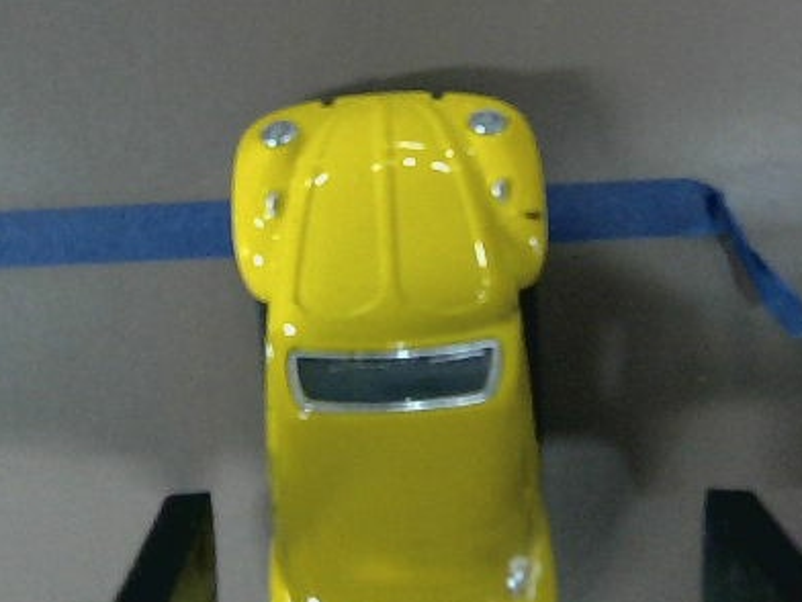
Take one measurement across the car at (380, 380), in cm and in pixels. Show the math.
True size ≈ 3.9 cm
Edge pixels: (264, 383), (528, 377)
Apparent size = √((528 − 264)² + (383 − 377)²) = 264 px
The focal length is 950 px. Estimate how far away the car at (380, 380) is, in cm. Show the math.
Distance from the camera = focal length × true size ÷ apparent size = 950 × 3.9 ÷ 264 = 14.0 cm
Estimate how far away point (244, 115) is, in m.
0.164
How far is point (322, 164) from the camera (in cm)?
14.4
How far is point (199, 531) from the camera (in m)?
0.139
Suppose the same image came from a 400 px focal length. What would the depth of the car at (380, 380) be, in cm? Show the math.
Distance from the camera = focal length × true size ÷ apparent size = 400 × 3.9 ÷ 264 = 5.9 cm
